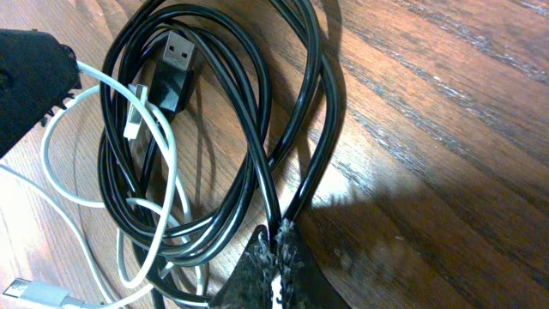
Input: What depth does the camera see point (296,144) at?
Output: 9.5 cm
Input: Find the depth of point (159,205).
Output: 13.9 cm
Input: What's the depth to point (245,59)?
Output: 10.7 cm
